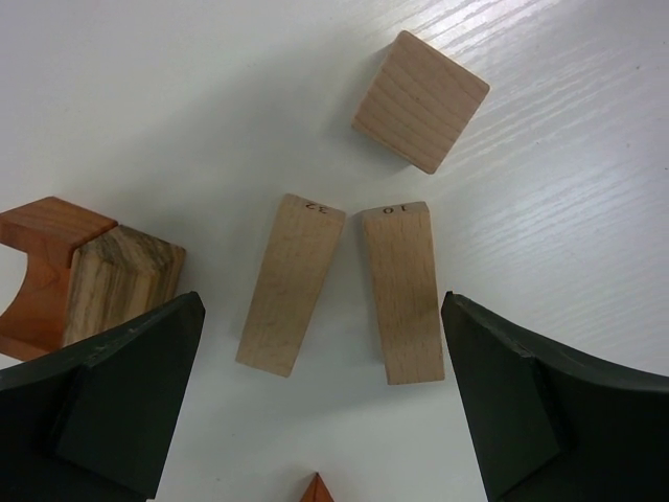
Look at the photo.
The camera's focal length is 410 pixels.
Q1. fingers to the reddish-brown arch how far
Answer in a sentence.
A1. The reddish-brown arch lies roughly 121mm from the fingertips.

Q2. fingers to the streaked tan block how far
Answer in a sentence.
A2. The streaked tan block lies roughly 71mm from the fingertips.

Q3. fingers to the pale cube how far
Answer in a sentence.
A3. The pale cube lies roughly 76mm from the fingertips.

